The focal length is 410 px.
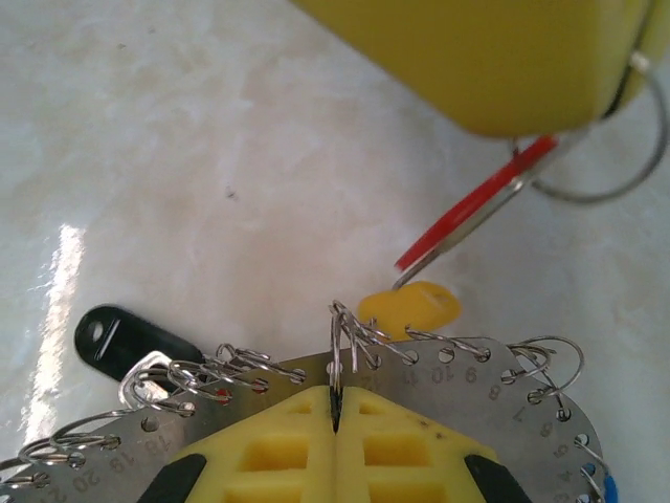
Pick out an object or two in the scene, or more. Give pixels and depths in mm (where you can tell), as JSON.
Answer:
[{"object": "yellow tag", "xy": [414, 306], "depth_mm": 157}, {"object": "keyring", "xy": [449, 341]}, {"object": "red-tagged key", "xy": [476, 215]}, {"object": "black tag", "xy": [126, 341], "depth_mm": 140}]

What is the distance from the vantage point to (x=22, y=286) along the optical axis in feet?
0.47

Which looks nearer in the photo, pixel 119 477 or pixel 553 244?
pixel 119 477

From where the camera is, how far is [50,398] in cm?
13.4

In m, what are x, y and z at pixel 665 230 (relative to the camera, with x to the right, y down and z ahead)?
(0.166, -0.013, 0.205)

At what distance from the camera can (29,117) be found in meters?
0.16

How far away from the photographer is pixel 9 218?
0.488 feet

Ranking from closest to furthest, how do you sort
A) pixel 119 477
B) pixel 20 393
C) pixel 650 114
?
pixel 119 477 → pixel 20 393 → pixel 650 114

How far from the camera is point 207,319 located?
0.15 m

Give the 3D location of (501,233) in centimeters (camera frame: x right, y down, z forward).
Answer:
(7.6, -1.0, 18.6)

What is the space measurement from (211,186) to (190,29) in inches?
3.21

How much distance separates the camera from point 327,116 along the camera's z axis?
0.19m

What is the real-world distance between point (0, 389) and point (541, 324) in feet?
0.66

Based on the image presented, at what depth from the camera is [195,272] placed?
155mm

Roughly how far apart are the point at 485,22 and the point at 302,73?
0.17 m

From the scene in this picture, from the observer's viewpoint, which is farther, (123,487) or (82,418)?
(82,418)

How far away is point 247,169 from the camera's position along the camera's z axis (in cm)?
17.3

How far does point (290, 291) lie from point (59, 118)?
11.7 cm
